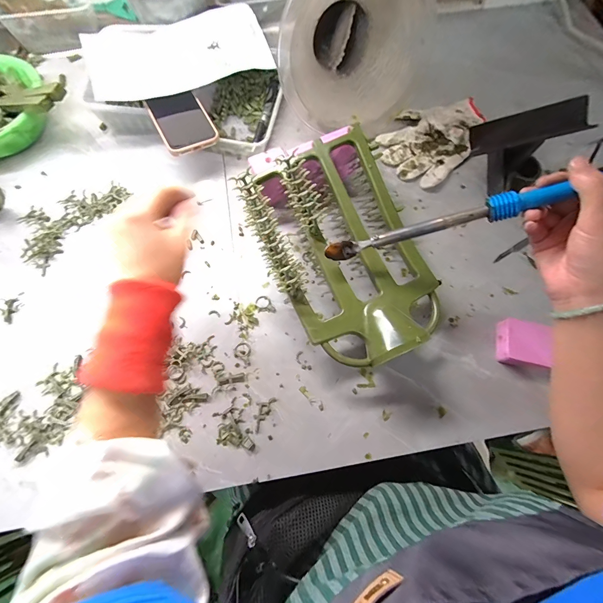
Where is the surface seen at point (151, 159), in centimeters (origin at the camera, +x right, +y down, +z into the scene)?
(-26.2, -24.7, 52.5)

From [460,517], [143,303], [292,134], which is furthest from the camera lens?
[292,134]

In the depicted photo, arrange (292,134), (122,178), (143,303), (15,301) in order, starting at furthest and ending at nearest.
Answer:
(292,134)
(122,178)
(15,301)
(143,303)

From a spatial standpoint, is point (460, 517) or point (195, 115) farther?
point (195, 115)

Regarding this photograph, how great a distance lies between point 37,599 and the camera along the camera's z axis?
0.177 metres

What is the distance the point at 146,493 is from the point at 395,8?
0.648 metres

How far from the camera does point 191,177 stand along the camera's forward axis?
0.505 metres

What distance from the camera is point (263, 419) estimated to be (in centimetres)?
37.4

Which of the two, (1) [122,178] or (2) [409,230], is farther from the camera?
(1) [122,178]

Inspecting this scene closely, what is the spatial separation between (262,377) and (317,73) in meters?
0.506

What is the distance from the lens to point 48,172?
1.661 feet

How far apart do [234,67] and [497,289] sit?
1.727ft

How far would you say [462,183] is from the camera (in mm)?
495

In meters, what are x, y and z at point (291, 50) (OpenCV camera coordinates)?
(-0.015, -0.356, 0.427)

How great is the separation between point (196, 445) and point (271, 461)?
0.093 metres

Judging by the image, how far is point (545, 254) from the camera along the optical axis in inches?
12.65

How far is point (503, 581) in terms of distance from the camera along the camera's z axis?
0.612 ft

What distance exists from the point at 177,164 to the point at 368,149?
324mm

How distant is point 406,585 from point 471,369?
0.907 ft

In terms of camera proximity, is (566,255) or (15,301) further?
(15,301)

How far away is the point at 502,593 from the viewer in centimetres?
18.0

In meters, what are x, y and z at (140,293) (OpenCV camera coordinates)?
(-0.130, -0.007, 0.243)

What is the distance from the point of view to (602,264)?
0.875ft
